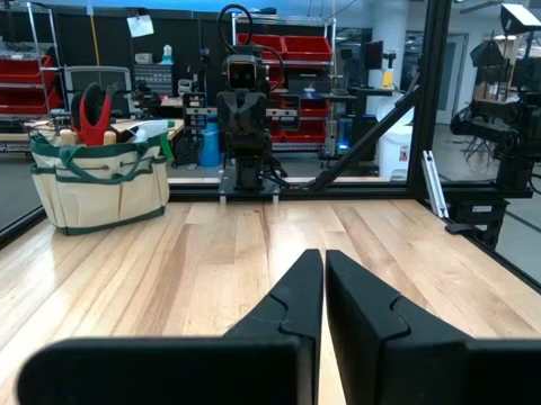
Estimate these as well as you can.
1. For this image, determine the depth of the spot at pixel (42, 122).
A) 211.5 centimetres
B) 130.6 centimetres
A) 211.5 centimetres
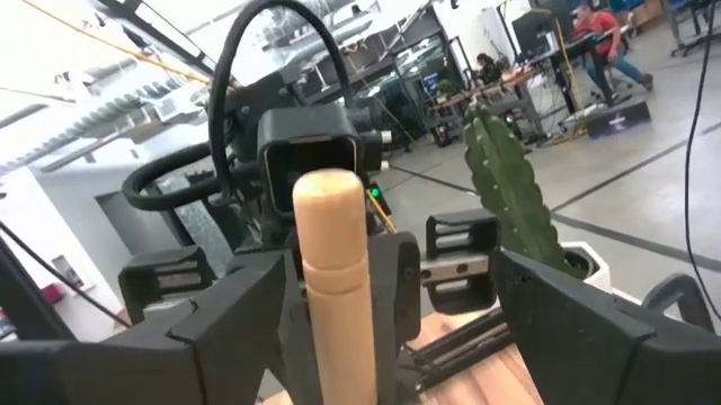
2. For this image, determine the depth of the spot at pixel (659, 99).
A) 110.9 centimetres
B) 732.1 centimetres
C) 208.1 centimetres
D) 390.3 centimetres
D) 390.3 centimetres
